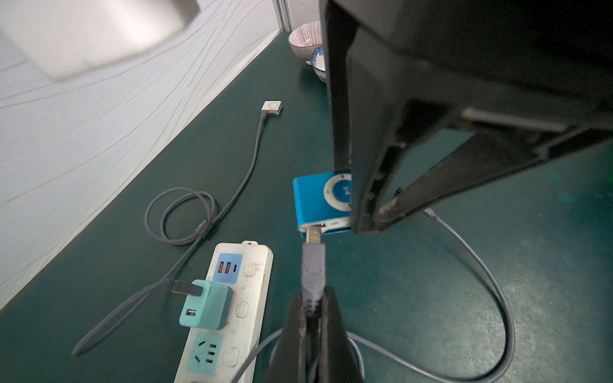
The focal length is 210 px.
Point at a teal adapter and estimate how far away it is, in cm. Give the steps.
Position in the image: (205, 309)
Endpoints: (185, 300), (228, 311)
Size in pixels = sqrt((228 - 185)^2 + (311 - 300)^2) = 44 px
True size ≈ 4.6 cm
Depth = focal length * true size / size in pixels = 210 * 4.6 / 44 = 22.0 cm
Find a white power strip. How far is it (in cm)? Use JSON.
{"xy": [215, 351], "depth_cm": 23.0}
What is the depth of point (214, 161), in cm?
43.0
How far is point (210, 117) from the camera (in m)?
0.51
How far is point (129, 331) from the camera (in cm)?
29.0
